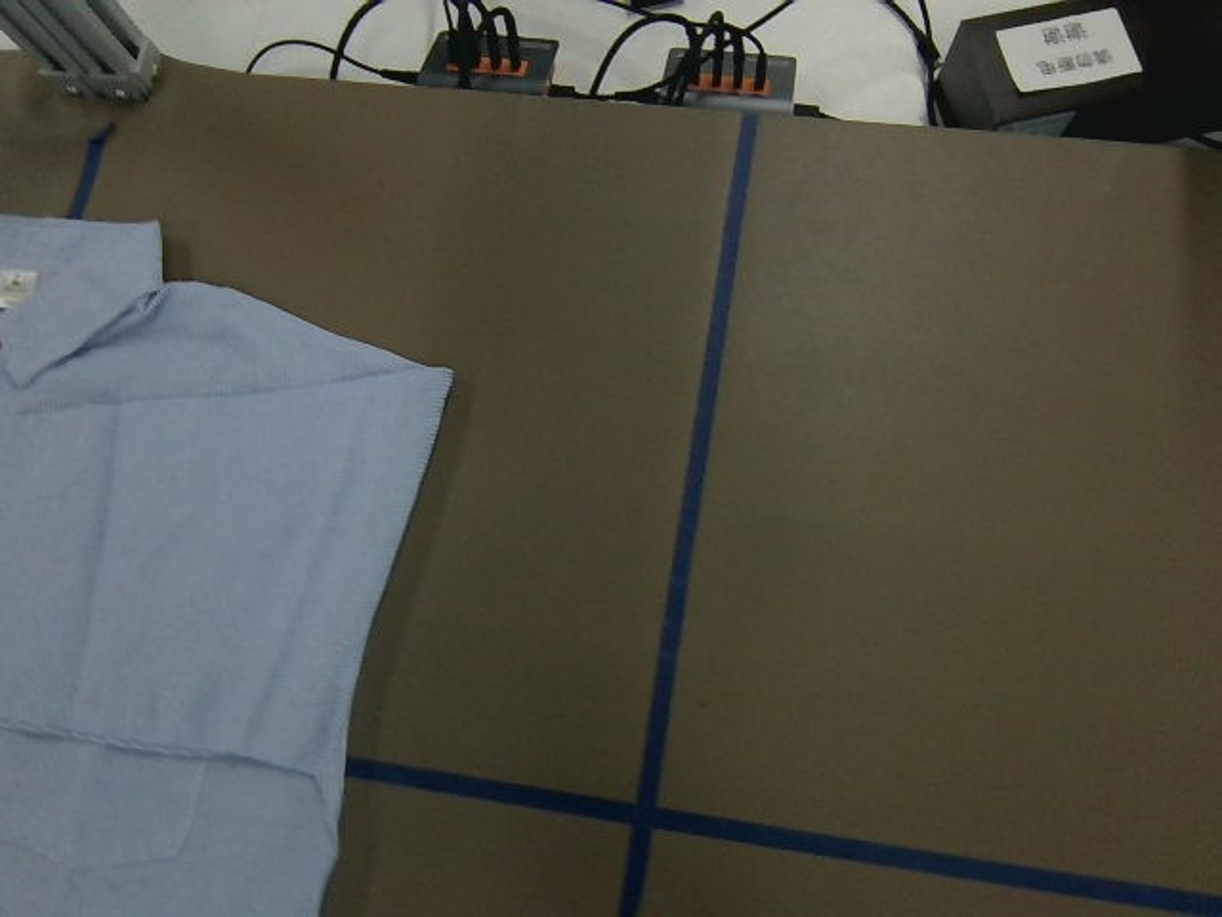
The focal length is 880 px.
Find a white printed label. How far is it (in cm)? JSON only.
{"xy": [1083, 48], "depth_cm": 56.1}
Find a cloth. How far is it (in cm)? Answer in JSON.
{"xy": [214, 459], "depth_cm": 49.5}
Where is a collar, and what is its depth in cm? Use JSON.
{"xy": [90, 266], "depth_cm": 53.0}
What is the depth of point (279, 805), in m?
0.441
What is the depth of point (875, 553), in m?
0.457
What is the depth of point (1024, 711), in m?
0.432
